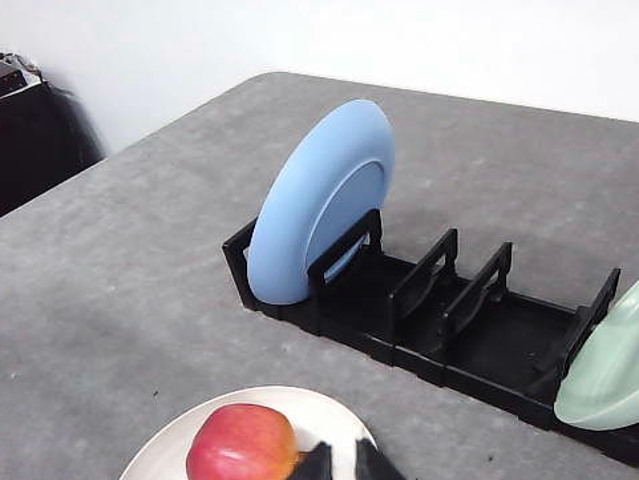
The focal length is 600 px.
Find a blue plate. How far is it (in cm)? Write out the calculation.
Location: (335, 176)
Edges: (251, 286), (385, 117)
Span in the image = sqrt((385 - 251)^2 + (286 - 117)^2) = 216 px
Real span ≈ 18.2 cm
Depth = focal length * real span / span in the image = 600 * 18.2 / 216 = 50.6 cm
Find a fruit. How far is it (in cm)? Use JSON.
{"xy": [243, 452], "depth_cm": 39.9}
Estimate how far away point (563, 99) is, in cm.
79.4
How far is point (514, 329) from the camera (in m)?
0.518
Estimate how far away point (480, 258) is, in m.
0.604
